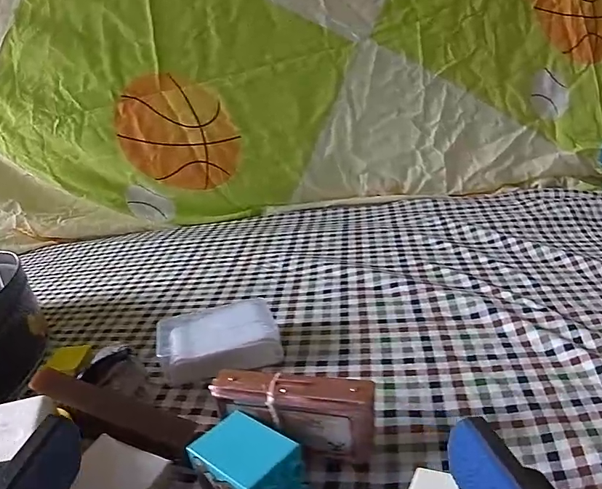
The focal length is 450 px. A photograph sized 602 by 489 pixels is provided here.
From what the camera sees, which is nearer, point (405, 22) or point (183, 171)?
point (405, 22)

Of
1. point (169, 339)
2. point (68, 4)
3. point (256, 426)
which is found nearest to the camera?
point (256, 426)

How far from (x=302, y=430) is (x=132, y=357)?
11.9cm

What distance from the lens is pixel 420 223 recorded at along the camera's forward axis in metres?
0.491

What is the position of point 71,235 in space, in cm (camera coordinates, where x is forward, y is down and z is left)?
(59.5, -1.9, 33.4)

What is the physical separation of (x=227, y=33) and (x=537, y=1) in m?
0.402

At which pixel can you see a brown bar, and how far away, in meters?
(121, 415), 0.190 meters

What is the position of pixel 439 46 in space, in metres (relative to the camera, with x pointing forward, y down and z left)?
(0.491, -0.244, -0.171)

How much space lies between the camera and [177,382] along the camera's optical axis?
261 mm

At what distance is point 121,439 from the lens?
0.188m

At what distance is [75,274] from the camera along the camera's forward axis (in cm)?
48.7

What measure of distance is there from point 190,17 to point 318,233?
0.986 feet

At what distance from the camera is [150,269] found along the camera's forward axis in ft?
1.529

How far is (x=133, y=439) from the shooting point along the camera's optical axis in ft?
0.610

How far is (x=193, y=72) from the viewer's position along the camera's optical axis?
49.8 cm

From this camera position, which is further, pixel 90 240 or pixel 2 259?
pixel 90 240

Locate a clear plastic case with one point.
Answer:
[219, 339]

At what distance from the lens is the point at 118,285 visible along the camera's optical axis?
0.433 m

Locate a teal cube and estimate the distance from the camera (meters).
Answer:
[251,466], 0.160 meters

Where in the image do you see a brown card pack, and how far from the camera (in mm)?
[295, 405], 181 mm

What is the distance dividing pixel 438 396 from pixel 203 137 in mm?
418
